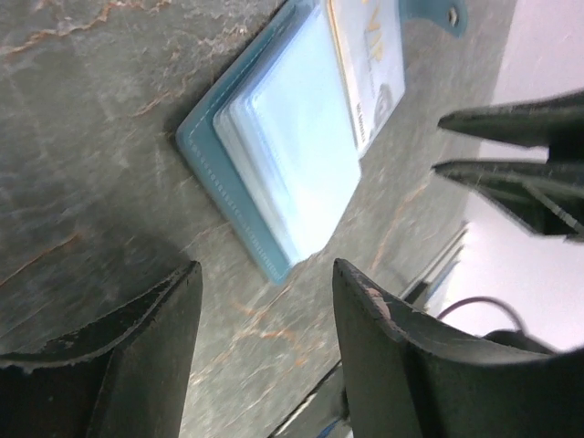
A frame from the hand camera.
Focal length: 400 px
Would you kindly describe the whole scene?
A dark grey surface with light speckles and brownish veins fills much of the view, with a blue-grey object holding a pale stack resting on it and another light, printed item beside it. Two dark gripper fingers reach in from the bottom, and two more dark, pointed shapes come in from the right. Beyond the surface there is a pale background, with a dark cable or loop and some blurry items toward the lower right.

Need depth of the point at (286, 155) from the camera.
Maybe 15 centimeters.

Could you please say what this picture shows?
It shows a tilted, close-up view of a dark, marbled surface with a stack of pale cards or papers in a blue-grey holder, and dark gripper fingers at the edges.

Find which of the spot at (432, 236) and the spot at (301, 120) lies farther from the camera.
The spot at (432, 236) is farther.

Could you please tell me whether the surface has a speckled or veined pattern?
Yes, it does.

